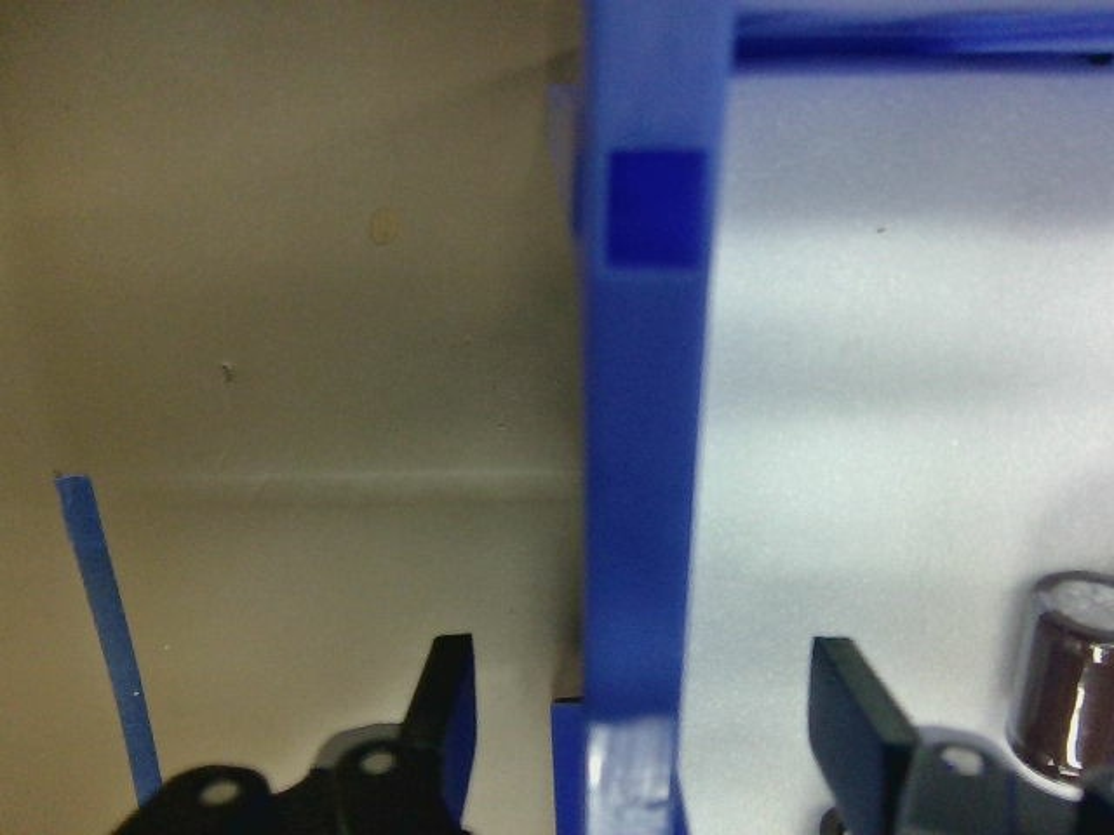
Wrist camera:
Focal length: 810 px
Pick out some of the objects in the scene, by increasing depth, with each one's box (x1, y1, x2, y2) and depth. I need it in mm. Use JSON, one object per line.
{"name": "brown glossy cylinder", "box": [1008, 572, 1114, 781], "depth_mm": 209}
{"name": "blue tape strip", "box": [56, 475, 162, 804], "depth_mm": 228}

